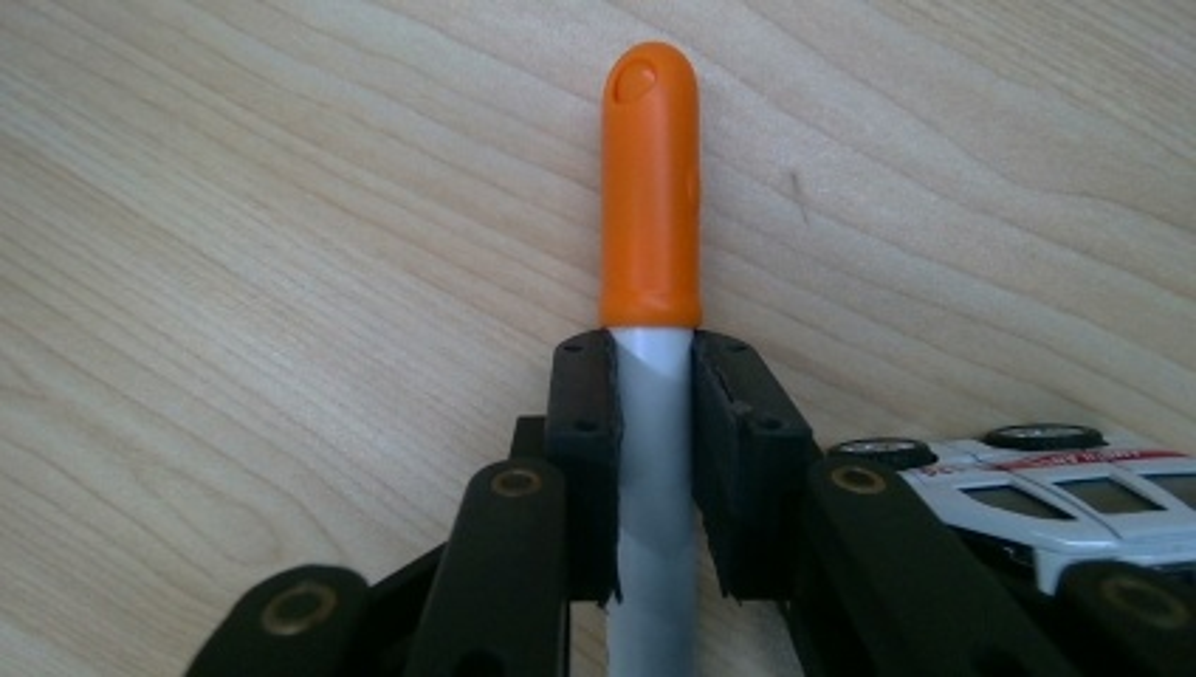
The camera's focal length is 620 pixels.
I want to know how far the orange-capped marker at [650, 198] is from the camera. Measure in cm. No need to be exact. approximately 8 centimetres
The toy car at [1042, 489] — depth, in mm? approximately 71 millimetres
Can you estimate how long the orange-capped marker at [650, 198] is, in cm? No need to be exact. approximately 4 centimetres
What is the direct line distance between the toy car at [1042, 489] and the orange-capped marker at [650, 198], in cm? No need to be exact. approximately 6 centimetres
